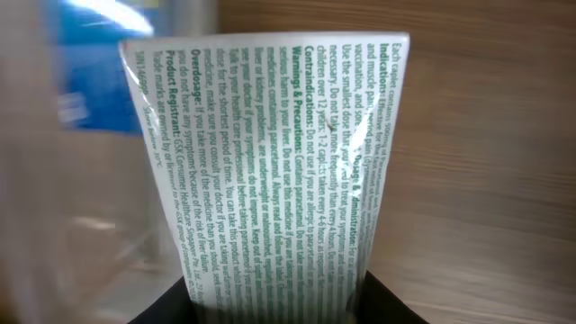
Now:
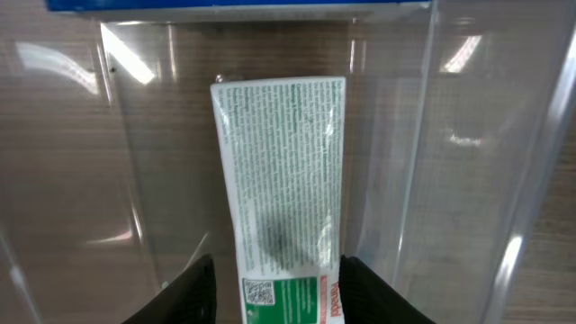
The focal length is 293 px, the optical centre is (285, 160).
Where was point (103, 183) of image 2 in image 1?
[66, 187]
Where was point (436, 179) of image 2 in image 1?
hidden
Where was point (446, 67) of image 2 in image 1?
hidden
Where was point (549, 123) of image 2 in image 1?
hidden
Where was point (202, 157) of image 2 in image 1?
[112, 178]
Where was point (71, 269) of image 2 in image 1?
[50, 233]
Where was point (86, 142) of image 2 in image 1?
[57, 166]
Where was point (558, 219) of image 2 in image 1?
hidden
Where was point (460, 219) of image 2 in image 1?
hidden
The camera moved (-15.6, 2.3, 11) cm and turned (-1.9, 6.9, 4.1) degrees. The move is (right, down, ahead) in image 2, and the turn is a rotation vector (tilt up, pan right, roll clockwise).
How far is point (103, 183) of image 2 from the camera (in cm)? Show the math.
Same point in image 1: (66, 187)
Lens distortion: small
Corrected for the turn = (66, 187) rotated by (1.9, -6.9, -4.1) degrees = (9, 198)
Parallax in x = 9 - 103 = -94 px
Pixels from centre = 9 - 285 = -276 px
Depth = (focal length * move right - pixels from centre * move ahead) / parallax = (293 * (-15.6) - (-276) * 11) / (-94) = (-4570.8 - (-3036)) / (-94) = -1534.8 / (-94) = 16.3 cm
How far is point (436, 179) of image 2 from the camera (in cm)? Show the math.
Same point in image 1: hidden, so can't triangulate
Depth ≈ 15.4 cm
